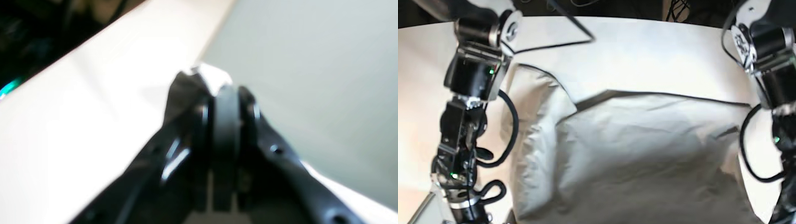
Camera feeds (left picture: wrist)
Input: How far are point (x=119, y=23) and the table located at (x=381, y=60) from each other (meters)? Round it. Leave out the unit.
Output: 0.57
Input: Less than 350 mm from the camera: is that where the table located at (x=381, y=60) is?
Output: no
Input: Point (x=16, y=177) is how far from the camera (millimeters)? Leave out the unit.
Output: 385
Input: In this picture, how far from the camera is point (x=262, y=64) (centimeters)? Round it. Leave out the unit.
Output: 57
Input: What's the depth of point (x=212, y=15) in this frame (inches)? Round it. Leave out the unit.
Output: 40
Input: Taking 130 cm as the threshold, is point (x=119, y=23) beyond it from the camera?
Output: no
